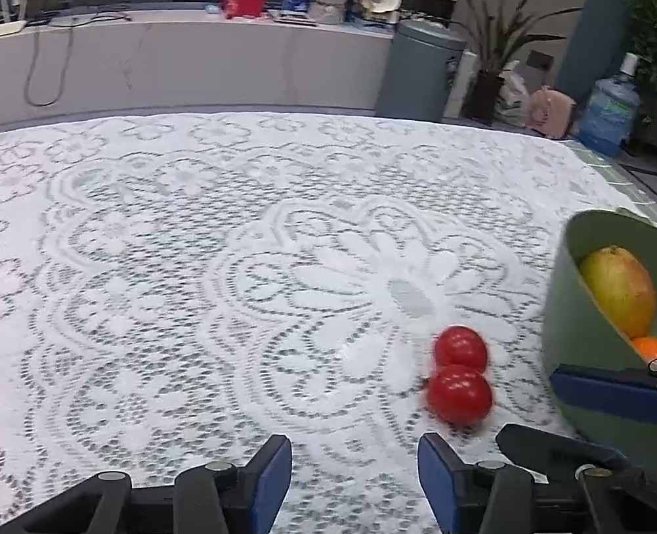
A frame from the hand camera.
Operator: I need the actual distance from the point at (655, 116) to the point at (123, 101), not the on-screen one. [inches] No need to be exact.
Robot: about 108 inches
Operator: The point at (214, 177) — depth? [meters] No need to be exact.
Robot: about 0.40 meters
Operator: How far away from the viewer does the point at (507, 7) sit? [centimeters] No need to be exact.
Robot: about 191 centimeters
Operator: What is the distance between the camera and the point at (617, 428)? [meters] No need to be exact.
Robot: about 0.20 meters
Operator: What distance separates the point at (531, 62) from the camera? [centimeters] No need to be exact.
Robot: about 227 centimeters
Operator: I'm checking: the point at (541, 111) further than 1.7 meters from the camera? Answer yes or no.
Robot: yes
